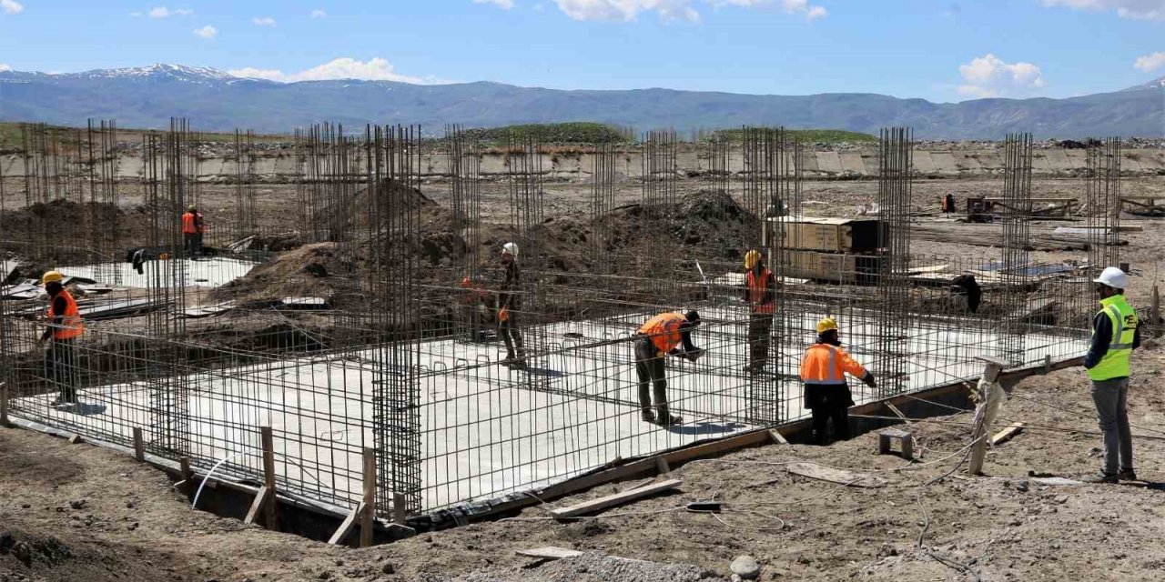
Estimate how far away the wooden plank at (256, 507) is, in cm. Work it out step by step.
Endpoints: (266, 486), (249, 524)
Actual size ≈ 29.3 cm
Size in the image = √((266 − 249)² + (524 − 486)²) = 42 px
Focal length ≈ 1130 px
Distance from the camera = focal length × actual size ÷ size in the image = 1130 × 29.3 ÷ 42 = 788.3 cm
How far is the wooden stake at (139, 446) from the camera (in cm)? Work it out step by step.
Endpoints: (137, 426), (139, 462)
Actual size ≈ 28.2 cm
Size in the image = √((139 − 137)² + (462 − 426)²) = 36 px
Distance from the camera = focal length × actual size ÷ size in the image = 1130 × 28.2 ÷ 36 = 885.2 cm
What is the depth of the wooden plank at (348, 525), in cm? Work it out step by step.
Endpoints: (364, 502), (333, 544)
Actual size ≈ 34.3 cm
Size in the image = √((364 − 333)² + (544 − 502)²) = 52 px
Distance from the camera = focal length × actual size ÷ size in the image = 1130 × 34.3 ÷ 52 = 745.4 cm
